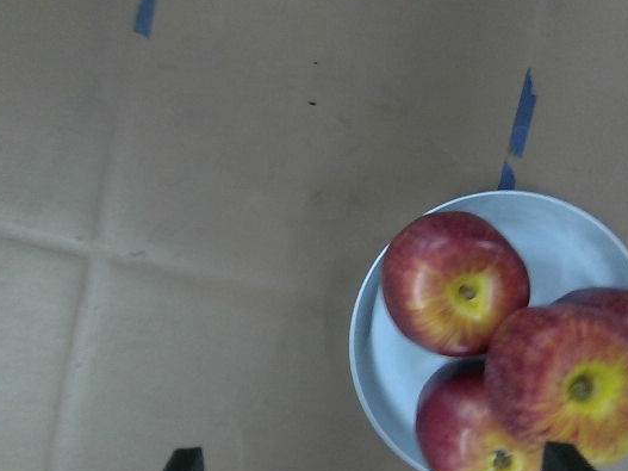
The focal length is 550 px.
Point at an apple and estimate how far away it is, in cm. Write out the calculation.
Location: (454, 277)
Endpoints: (402, 333), (497, 230)
Apparent span = √((497 − 402)² + (333 − 230)²) = 140 px
Actual span ≈ 7.1 cm
Depth = focal length × actual span ÷ apparent span = 550 × 7.1 ÷ 140 = 27.9 cm
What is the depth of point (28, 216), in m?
0.335
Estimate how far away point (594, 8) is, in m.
0.331
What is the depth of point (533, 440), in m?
0.236
